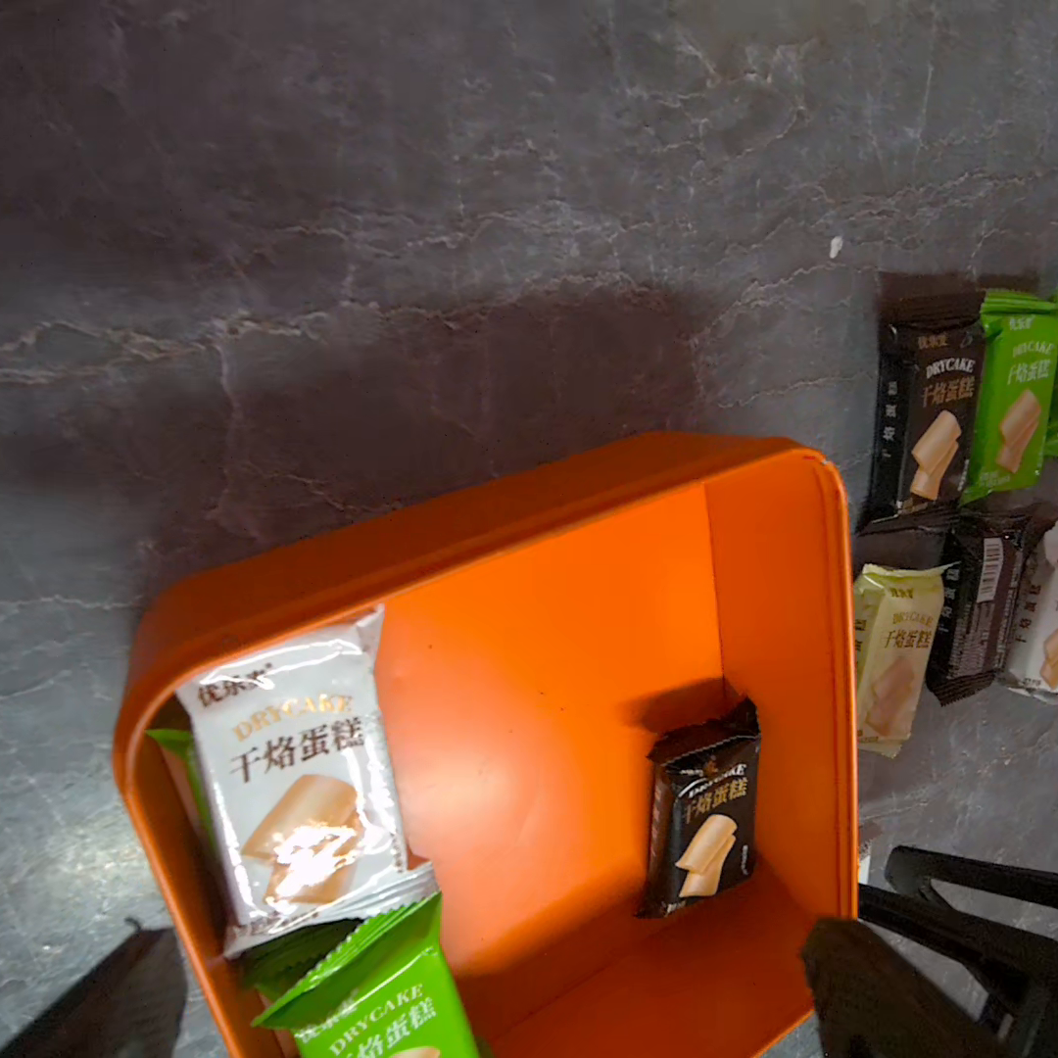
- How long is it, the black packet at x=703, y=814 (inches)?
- 2.6 inches
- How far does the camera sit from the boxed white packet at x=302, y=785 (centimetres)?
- 15.8 centimetres
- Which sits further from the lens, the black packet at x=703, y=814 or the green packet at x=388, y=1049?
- the black packet
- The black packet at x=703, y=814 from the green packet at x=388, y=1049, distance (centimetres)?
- 12.5 centimetres
